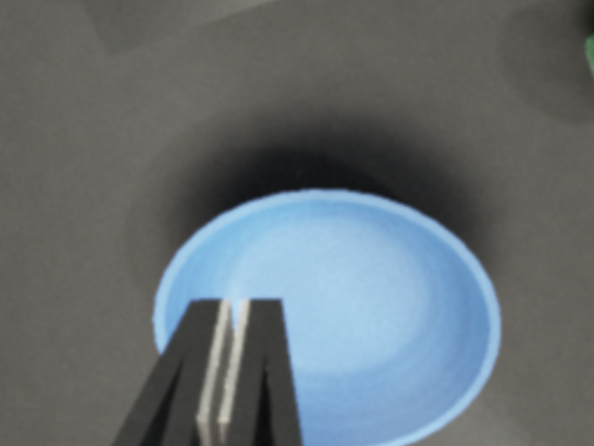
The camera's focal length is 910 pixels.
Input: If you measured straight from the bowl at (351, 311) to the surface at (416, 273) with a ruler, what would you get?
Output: 0.026 m
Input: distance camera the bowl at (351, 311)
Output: 0.296 m
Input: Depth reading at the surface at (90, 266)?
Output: 0.298 m
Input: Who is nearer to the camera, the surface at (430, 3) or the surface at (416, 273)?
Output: the surface at (430, 3)
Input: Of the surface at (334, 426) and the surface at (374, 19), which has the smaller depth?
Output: the surface at (374, 19)
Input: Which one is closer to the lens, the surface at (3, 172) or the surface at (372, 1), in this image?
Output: the surface at (372, 1)
